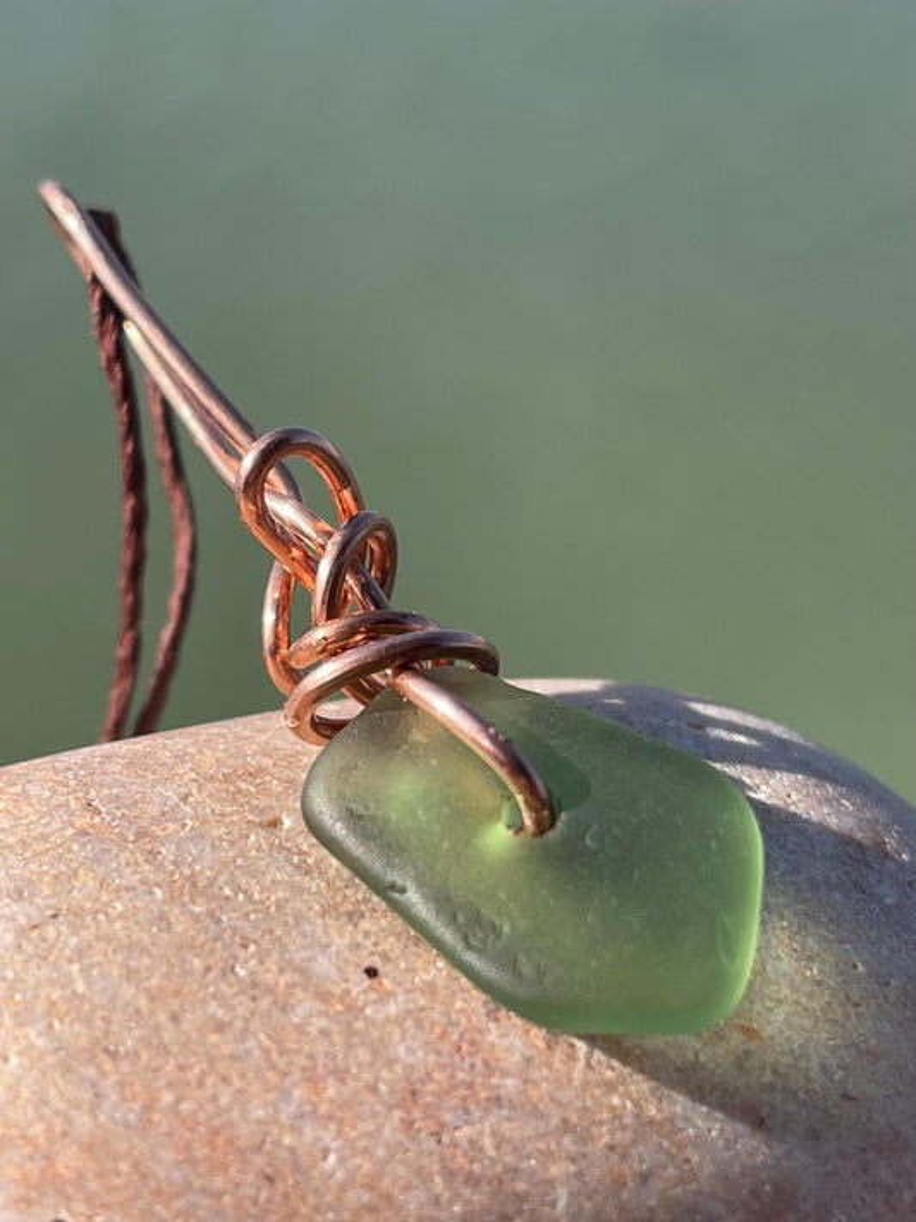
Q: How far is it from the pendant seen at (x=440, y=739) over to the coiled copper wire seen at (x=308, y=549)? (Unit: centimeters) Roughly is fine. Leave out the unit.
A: 2
